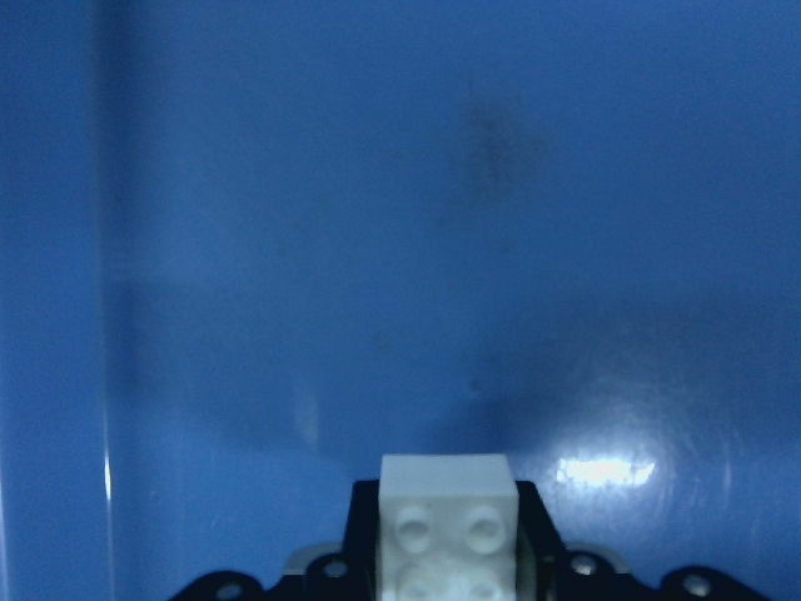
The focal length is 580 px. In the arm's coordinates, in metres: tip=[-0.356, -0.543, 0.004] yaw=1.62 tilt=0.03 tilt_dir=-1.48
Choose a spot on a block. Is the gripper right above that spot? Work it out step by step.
Block: pixel (446, 506)
Spot straight below the gripper: (448, 510)
Error right in the image ≈ -0.002 m
Error up in the image ≈ 0.014 m
Image right, in the arm's axes = (cos(yaw), sin(yaw)) = (cos(1.62), sin(1.62)) = (-0.049, 0.999)
Image up, in the arm's axes = (-sin(yaw), cos(yaw)) = (-0.999, -0.049)
Move = error right · image right + error up · image up = -0.002 · (-0.049, 0.999) + 0.014 · (-0.999, -0.049) = (-0.014, -0.003) m
Goal = tip + move = (-0.356, -0.543) + (-0.014, -0.003) = (-0.370, -0.546) m
Length of the move = √((-0.014)² + (-0.003)²) = 0.014 m
Lined up (within 0.02 m)? 0.014 < 0.02, so yes
